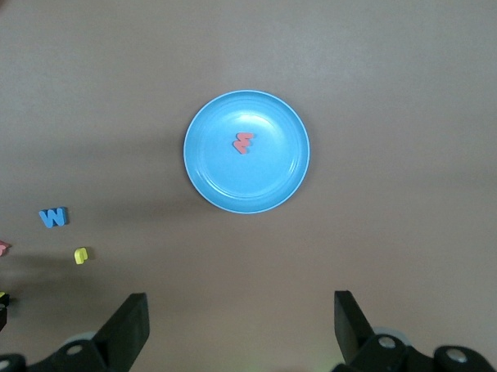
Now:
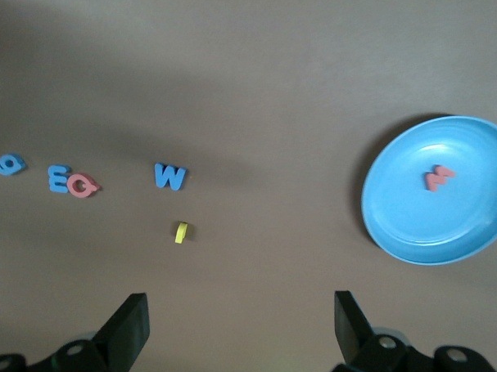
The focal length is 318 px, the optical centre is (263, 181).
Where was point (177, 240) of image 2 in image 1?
[78, 262]
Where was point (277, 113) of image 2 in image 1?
[107, 141]
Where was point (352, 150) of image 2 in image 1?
[174, 147]
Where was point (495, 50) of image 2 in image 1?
[236, 38]
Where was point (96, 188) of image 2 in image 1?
[5, 246]
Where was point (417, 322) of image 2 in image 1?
[299, 260]
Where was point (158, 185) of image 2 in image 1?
[48, 226]
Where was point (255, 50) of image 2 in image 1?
[69, 104]
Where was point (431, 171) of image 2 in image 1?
[236, 139]
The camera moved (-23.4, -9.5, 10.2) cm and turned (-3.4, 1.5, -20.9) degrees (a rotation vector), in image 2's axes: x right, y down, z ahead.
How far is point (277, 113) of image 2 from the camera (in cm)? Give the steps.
Match in image 1: (107, 141)
Lens distortion: small
With the camera's turn undone = (107, 141) rotated by (3.4, -1.5, 20.9) degrees = (123, 65)
Disparity in x = 123 − 277 = -154 px
Pixels from centre = 123 − 263 = -140 px
Depth = (focal length × move right − pixels from centre × move ahead) ÷ disparity = (318 × (-23.4) − (-140) × 10.2) ÷ (-154) = (-7441.2 − (-1428)) ÷ (-154) = -6013.2 ÷ (-154) = 39.0 cm
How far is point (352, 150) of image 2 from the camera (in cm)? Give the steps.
Match in image 1: (174, 147)
Lens distortion: small
With the camera's turn undone = (174, 147) rotated by (3.4, -1.5, 20.9) degrees = (186, 96)
Disparity in x = 186 − 352 = -166 px
Pixels from centre = 186 − 263 = -77 px
Depth = (focal length × move right − pixels from centre × move ahead) ÷ disparity = (318 × (-23.4) − (-77) × 10.2) ÷ (-166) = (-7441.2 − (-785.4)) ÷ (-166) = -6655.8 ÷ (-166) = 40.1 cm
